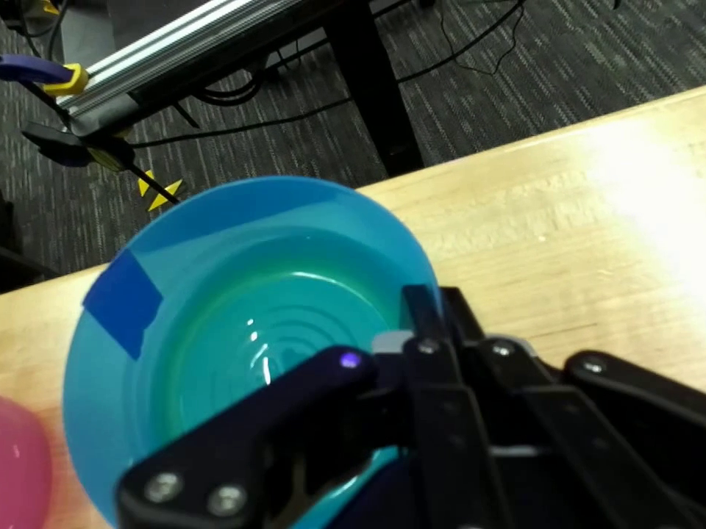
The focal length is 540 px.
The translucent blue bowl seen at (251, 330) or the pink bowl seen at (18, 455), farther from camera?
the pink bowl

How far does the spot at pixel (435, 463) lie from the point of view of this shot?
8.1 cm or so.

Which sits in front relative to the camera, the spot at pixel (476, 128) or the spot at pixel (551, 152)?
The spot at pixel (551, 152) is closer to the camera.

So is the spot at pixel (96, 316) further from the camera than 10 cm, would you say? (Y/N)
Y

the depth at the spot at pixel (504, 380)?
About 11.4 cm.

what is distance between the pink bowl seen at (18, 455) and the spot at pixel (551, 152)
Looks like 28.0 cm.

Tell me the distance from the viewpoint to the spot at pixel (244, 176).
It's roughly 152.3 cm from the lens.

